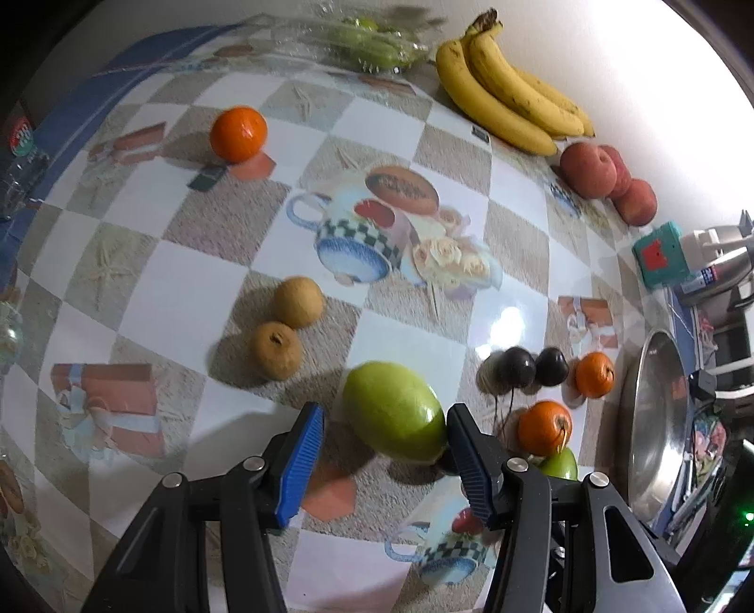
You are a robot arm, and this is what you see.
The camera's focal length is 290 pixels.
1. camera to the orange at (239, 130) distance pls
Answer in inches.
5.0
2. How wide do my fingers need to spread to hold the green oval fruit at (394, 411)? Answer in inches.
1.9
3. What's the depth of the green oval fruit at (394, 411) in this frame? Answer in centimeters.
11.0
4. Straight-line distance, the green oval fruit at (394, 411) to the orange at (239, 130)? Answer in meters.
0.177
